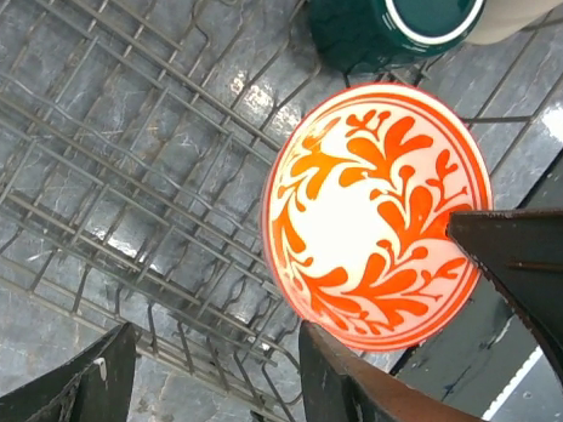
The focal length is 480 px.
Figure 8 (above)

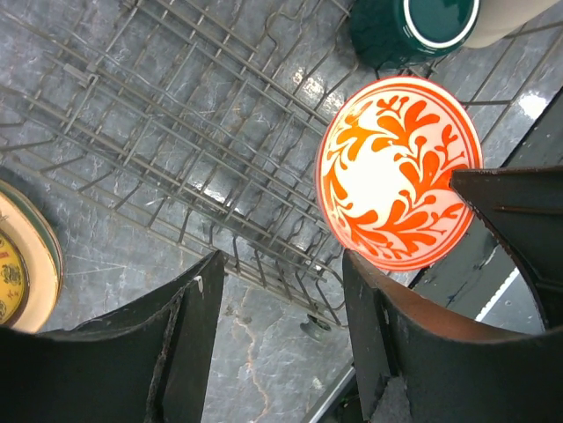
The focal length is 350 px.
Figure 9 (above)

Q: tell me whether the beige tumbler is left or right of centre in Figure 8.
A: right
